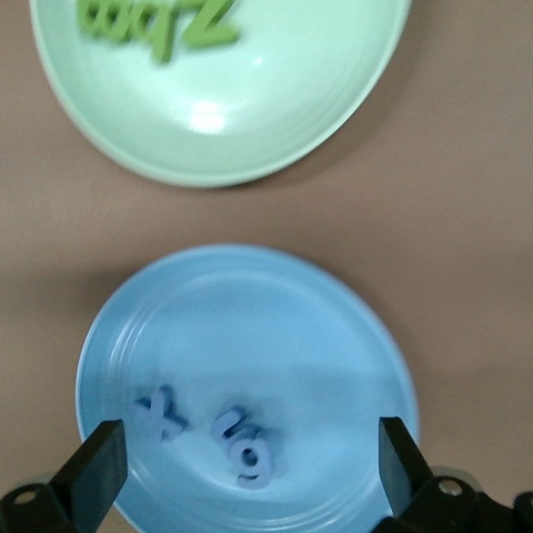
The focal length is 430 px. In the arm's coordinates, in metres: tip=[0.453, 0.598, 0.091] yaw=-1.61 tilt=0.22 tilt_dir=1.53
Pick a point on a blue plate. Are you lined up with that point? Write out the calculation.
Blue plate: at (258, 322)
Spot straight below the gripper: (296, 352)
Gap right in the image ≈ -0.023 m
Gap up in the image ≈ 0.017 m
Image right, in the arm's axes = (cos(yaw), sin(yaw)) = (cos(-1.61), sin(-1.61)) = (-0.039, -0.999)
Image up, in the arm's axes = (-sin(yaw), cos(yaw)) = (0.999, -0.039)
Move = gap right × image right + gap up × image up = -0.023 × (-0.039, -0.999) + 0.017 × (0.999, -0.039) = (0.018, 0.022) m
New position = tip + move = (0.453, 0.598) + (0.018, 0.022) = (0.471, 0.620) m
Distance to move = √(0.018² + 0.022²) = 0.028 m
Lined up (within 0.02 m)? 0.028 ≥ 0.02, so no
